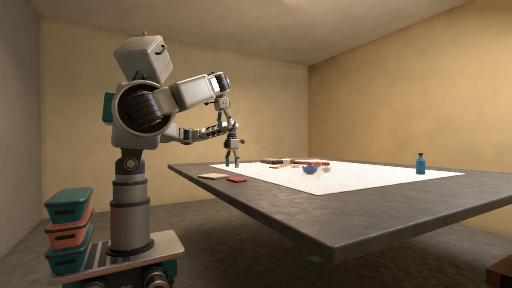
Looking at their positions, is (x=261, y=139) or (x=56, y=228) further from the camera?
(x=261, y=139)

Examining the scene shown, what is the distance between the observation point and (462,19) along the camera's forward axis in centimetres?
297.4

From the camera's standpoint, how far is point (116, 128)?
896 millimetres

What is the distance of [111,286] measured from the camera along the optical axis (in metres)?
0.962

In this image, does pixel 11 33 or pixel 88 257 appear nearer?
pixel 88 257

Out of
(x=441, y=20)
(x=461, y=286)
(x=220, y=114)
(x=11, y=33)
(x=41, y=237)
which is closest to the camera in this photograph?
(x=220, y=114)

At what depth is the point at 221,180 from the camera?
162.0 cm

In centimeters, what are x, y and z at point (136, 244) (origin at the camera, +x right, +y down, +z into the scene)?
(-51.1, 43.0, 104.3)

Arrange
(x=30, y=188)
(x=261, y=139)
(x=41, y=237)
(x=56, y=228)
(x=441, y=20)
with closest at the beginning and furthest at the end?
(x=56, y=228), (x=41, y=237), (x=30, y=188), (x=441, y=20), (x=261, y=139)

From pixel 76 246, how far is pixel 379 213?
112.1cm

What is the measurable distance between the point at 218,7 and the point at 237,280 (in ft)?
9.828

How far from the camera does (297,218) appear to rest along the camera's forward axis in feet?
2.699

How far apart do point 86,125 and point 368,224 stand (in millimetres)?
3931

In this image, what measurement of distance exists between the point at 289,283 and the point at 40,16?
4.374 meters

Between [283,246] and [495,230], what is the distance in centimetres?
243.2

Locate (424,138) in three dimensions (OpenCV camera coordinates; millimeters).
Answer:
(2321, -76, 3360)

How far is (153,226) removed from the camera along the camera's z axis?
9.737ft

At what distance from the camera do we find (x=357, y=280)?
5.933ft

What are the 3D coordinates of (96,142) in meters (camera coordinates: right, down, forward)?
(-2.324, -0.022, 3.554)

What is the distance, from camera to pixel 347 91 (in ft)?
14.756

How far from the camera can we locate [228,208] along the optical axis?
12.301 feet

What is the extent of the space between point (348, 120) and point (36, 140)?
470.5 centimetres
